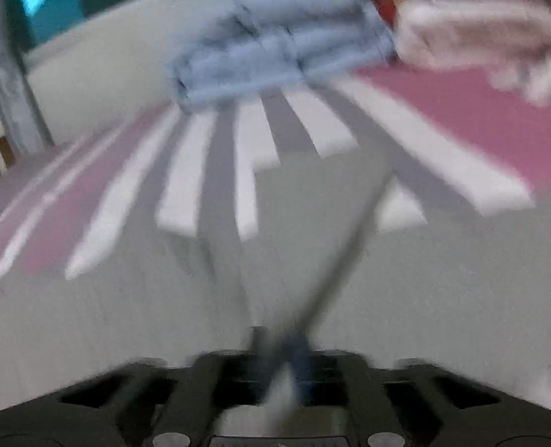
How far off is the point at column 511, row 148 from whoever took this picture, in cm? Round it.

38 cm

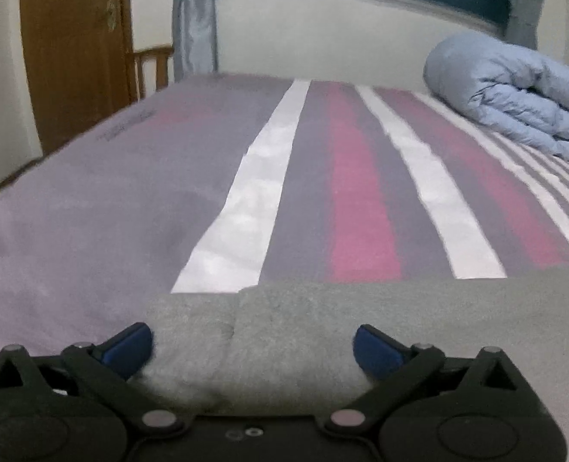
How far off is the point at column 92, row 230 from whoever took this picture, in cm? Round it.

24 cm

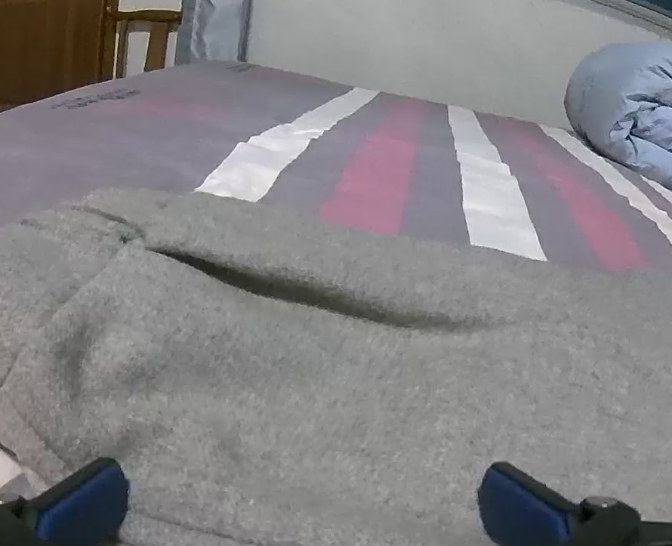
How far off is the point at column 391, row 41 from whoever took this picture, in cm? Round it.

162 cm

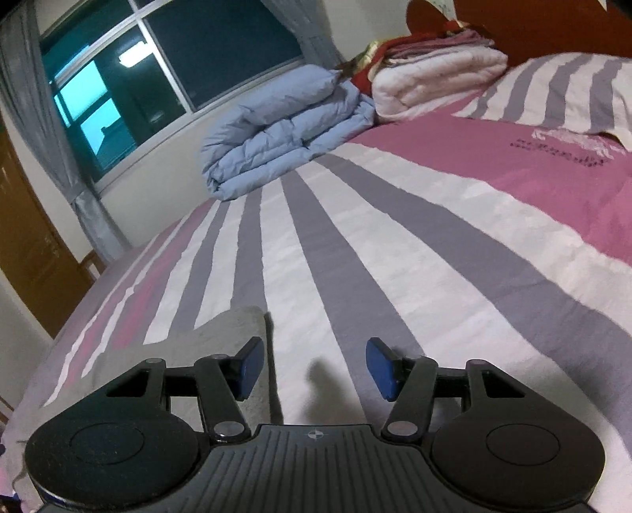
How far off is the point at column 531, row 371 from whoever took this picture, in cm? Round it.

12 cm

